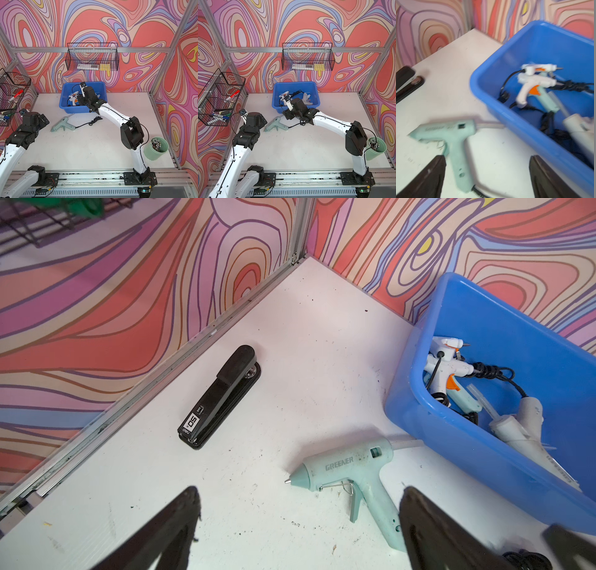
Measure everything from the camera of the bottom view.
**How close are the fingertips to the glue stick near (x=408, y=445), distance-wise? (Unit: cm)**
About 33.8 cm.

**From the wrist camera, does the black stapler near (x=222, y=397) show up left or right of the gripper?**
Left.

